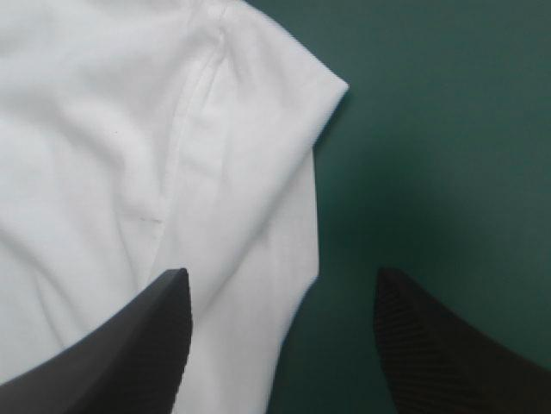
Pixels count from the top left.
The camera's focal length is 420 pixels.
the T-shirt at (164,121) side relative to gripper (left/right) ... Left.
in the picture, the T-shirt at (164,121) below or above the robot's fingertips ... Above.
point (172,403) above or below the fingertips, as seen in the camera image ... Below.
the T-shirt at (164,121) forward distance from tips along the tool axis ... 11.4cm.
